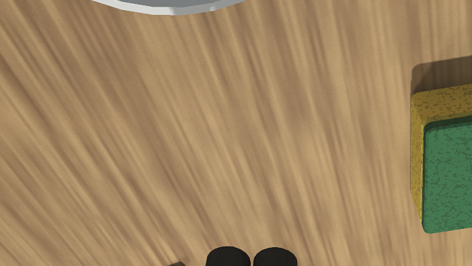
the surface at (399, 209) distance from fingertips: 172 mm.
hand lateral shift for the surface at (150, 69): Left by 53 mm.
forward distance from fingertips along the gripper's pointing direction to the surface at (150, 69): 101 mm.
